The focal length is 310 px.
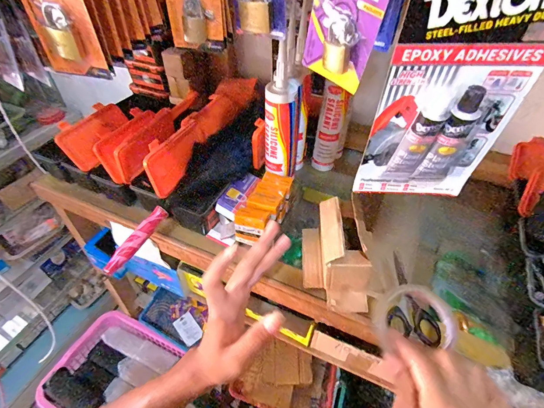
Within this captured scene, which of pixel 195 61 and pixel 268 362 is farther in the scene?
pixel 268 362

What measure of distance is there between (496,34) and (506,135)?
0.556 metres

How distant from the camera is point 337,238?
0.428m

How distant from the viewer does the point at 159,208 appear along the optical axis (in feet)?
1.523

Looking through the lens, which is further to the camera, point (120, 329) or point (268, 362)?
point (120, 329)

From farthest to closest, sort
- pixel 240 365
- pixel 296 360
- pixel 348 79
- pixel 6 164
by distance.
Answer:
pixel 6 164 → pixel 296 360 → pixel 240 365 → pixel 348 79

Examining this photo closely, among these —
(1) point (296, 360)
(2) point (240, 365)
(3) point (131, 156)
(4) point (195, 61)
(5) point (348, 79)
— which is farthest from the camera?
(1) point (296, 360)

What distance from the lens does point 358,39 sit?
0.719 feet

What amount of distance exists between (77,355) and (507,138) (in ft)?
4.226

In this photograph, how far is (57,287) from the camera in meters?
1.364

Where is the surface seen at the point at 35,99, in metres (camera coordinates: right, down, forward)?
(-0.819, -0.360, 1.013)

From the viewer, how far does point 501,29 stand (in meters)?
0.198

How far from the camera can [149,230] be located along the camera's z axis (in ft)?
1.528

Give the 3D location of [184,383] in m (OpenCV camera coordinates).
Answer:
(-0.095, 0.193, 0.328)

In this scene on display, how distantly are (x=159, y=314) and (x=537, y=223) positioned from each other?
0.927 m

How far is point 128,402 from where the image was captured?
13.82 inches

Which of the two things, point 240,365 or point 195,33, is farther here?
point 195,33

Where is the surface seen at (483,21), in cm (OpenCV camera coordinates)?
(12.5, -10.8, 19.4)

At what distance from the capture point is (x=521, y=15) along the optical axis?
192 mm

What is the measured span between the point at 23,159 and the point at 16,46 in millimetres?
902

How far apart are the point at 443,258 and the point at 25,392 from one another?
163.5 centimetres

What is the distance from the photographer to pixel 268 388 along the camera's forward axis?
2.484 feet

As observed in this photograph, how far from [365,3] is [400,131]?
0.312ft
